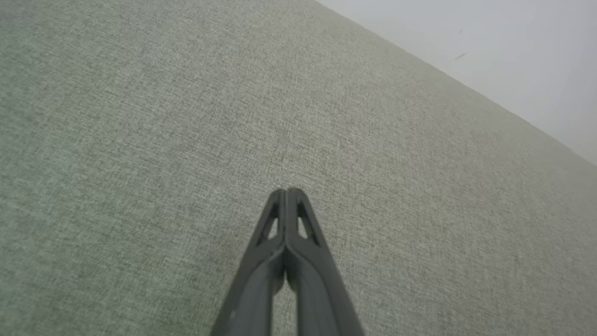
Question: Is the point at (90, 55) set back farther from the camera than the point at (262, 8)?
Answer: No

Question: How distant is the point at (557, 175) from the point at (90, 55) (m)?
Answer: 0.427

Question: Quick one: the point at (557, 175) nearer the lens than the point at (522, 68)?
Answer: Yes

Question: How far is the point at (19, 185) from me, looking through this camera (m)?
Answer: 0.117

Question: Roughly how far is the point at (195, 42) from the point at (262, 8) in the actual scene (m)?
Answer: 0.105

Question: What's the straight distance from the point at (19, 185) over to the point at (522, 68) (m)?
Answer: 0.755

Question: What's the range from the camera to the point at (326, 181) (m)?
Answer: 0.179

